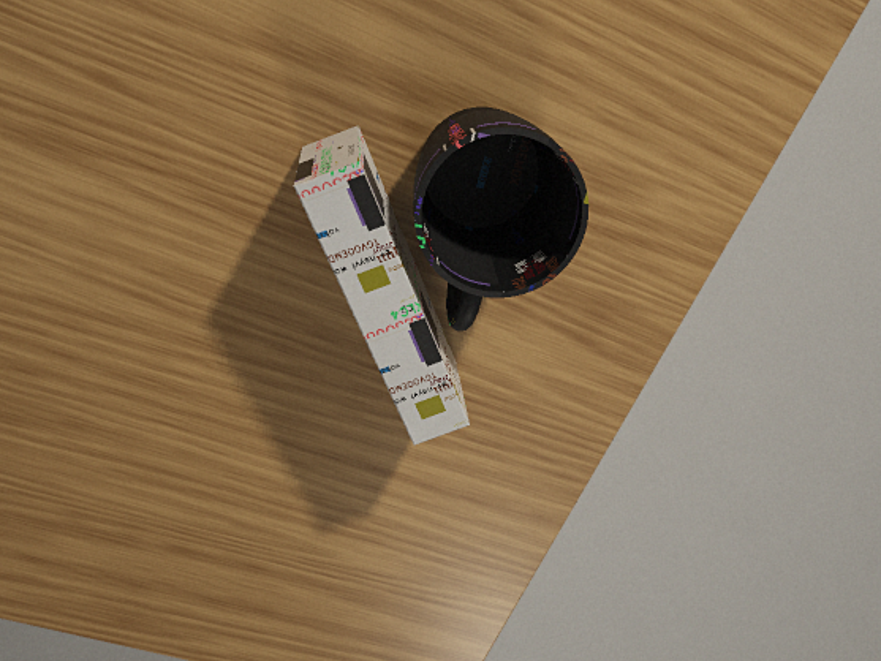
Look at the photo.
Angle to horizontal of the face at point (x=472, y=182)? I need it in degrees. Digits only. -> 0
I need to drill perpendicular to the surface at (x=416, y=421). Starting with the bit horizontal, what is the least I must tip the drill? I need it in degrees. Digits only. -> 90
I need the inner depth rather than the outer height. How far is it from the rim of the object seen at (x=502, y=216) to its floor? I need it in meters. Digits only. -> 0.076
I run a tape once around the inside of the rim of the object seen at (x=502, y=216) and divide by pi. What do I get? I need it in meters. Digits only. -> 0.072
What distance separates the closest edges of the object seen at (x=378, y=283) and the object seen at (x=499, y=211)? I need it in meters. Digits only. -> 0.008
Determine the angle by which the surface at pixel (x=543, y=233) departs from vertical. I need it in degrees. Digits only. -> 5
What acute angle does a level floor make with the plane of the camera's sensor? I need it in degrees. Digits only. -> 25
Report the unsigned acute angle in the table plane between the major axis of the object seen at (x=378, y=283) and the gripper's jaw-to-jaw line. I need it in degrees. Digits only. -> 70
